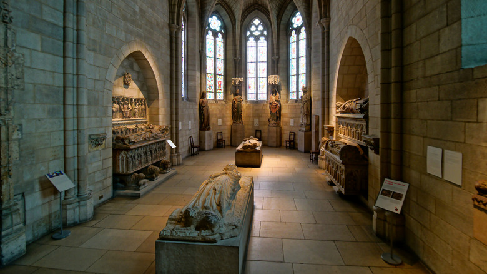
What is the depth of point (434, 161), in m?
3.256
